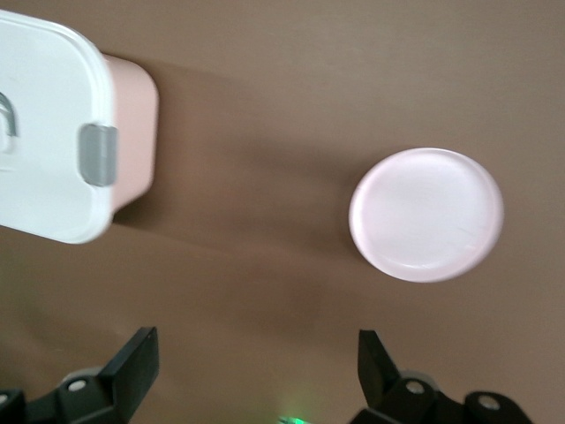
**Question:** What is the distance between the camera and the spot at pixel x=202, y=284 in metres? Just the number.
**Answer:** 0.572

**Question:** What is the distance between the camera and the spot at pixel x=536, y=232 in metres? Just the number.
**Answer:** 0.443

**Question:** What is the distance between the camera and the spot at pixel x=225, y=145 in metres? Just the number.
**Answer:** 0.490

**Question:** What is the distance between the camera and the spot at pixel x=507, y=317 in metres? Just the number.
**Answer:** 0.485

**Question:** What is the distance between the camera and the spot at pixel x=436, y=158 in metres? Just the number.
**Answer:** 0.434

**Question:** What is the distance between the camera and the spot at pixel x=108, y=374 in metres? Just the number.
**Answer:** 0.114

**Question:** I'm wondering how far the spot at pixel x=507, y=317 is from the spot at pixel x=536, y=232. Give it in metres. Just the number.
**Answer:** 0.131

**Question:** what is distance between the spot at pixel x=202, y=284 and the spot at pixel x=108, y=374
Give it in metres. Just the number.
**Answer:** 0.469

